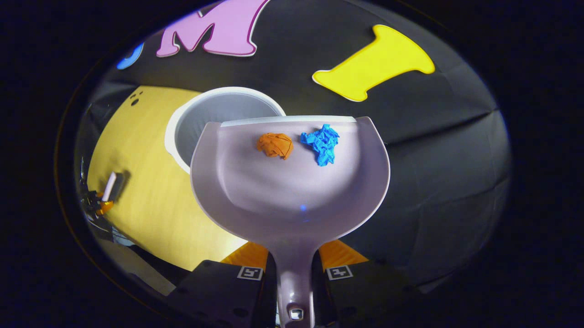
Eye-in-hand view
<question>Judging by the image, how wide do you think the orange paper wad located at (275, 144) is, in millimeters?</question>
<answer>approximately 42 millimeters</answer>
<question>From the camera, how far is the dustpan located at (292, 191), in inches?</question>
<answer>approximately 6.3 inches</answer>
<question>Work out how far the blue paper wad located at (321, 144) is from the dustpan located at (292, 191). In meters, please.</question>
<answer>approximately 0.068 meters</answer>
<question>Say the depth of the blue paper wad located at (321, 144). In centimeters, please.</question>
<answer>approximately 15.7 centimeters</answer>
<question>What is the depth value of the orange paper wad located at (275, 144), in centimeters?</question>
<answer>approximately 15.8 centimeters</answer>
